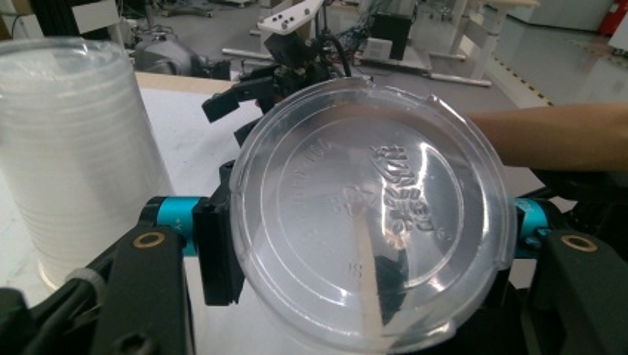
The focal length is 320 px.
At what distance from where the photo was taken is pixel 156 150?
144 mm

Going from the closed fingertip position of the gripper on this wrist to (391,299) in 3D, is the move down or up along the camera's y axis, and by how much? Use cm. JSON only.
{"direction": "down", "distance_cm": 2.4}

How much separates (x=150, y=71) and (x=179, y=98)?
1500mm

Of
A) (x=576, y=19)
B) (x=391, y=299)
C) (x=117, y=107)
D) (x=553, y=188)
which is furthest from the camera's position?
(x=576, y=19)

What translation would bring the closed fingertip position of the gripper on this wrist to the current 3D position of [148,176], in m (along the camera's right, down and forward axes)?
(-0.081, -0.007, 0.025)

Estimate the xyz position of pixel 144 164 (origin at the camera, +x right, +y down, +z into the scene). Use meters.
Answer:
(-0.070, -0.005, 0.134)

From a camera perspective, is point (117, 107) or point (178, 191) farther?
point (178, 191)

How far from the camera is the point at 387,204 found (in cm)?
8.5

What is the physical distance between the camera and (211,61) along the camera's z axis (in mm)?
2076

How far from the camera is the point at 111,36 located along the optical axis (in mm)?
2305

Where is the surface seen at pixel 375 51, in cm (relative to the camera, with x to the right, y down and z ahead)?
(54.1, -108.2, 275.0)

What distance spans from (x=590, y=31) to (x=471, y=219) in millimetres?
5119

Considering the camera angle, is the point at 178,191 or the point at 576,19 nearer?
the point at 178,191

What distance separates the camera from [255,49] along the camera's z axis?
259.7cm

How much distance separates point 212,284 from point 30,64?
9.1 centimetres

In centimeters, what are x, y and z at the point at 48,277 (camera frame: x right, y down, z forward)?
(-12.0, 4.6, 14.4)

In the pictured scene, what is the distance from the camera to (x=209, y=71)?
1888mm

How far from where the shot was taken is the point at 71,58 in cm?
10.9

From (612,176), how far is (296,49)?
1.125 ft

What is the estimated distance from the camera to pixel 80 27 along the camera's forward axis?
6.497 feet

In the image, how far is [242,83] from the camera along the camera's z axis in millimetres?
367

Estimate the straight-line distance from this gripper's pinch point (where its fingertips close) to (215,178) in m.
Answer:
0.283

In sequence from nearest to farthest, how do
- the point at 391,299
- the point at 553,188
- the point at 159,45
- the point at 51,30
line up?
the point at 391,299 → the point at 553,188 → the point at 51,30 → the point at 159,45

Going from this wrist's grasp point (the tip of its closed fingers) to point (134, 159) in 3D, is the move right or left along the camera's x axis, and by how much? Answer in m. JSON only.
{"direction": "left", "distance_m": 0.082}

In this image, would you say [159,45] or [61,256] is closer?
[61,256]

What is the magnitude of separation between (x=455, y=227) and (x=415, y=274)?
0.65 inches

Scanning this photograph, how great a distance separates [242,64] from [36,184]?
2414 mm
